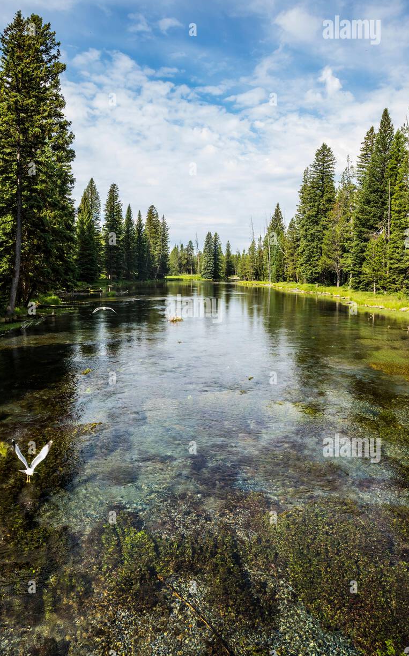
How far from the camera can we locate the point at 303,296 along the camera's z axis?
197 ft

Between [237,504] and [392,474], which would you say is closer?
[237,504]

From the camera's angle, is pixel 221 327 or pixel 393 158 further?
pixel 393 158

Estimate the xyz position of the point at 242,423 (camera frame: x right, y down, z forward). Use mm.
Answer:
(1035, 2626, 10040)

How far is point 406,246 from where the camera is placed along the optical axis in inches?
1525

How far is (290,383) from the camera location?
45.7ft

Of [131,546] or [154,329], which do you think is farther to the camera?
[154,329]

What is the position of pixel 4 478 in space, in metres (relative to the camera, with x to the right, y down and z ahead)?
(-4.01, 3.02, 7.16)

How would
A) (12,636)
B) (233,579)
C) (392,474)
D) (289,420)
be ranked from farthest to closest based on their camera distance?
(289,420), (392,474), (233,579), (12,636)

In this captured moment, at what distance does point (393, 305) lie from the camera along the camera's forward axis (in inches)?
1563

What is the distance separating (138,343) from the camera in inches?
845

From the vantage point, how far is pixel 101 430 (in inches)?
374

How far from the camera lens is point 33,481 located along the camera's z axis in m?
7.10

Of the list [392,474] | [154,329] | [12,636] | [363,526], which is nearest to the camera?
[12,636]

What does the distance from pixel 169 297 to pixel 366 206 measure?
105 ft

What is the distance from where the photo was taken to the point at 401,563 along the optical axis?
512cm

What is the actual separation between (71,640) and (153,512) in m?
2.35

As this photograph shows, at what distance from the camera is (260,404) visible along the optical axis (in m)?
11.6

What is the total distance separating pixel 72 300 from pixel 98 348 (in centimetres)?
3083

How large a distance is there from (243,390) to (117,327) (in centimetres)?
1647

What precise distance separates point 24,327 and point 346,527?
79.8 feet

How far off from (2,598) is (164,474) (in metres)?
3.44

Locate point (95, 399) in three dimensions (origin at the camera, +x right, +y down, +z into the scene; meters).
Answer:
(-3.59, 2.35, 11.96)
